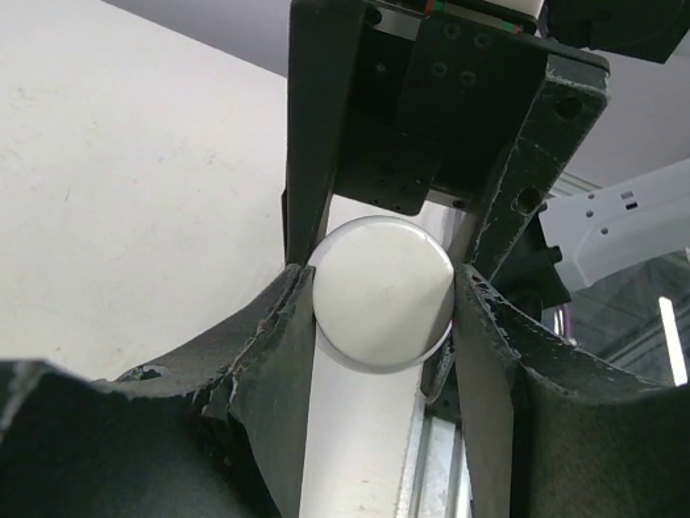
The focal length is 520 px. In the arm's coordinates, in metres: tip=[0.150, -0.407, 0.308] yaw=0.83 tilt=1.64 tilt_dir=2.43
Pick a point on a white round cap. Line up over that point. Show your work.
White round cap: at (383, 293)
Where the gripper would land: (386, 277)
Error right in the picture ≈ -0.003 m
Error up in the picture ≈ -0.009 m
Picture right, in the arm's axes = (cos(yaw), sin(yaw)) = (cos(0.83), sin(0.83)) = (0.675, 0.738)
Picture up, in the arm's axes = (-sin(yaw), cos(yaw)) = (-0.738, 0.675)
Move = error right × picture right + error up × picture up = -0.003 × (0.675, 0.738) + (-0.009) × (-0.738, 0.675) = (0.005, -0.008) m
New position = tip + move = (0.150, -0.407) + (0.005, -0.008) = (0.155, -0.415) m
Distance to move = √(0.005² + (-0.008)²) = 0.009 m
Lined up to begin with (within 0.02 m)? 0.009 < 0.02, so yes
